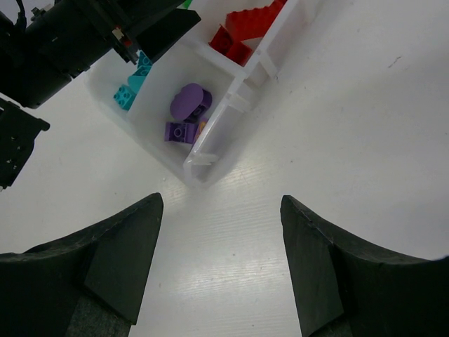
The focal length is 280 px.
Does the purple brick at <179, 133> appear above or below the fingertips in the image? In the image, the purple brick at <179, 133> is above the fingertips.
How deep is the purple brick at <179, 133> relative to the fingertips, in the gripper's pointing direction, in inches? 9.5 inches in the pointing direction.
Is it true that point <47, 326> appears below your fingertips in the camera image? Yes.
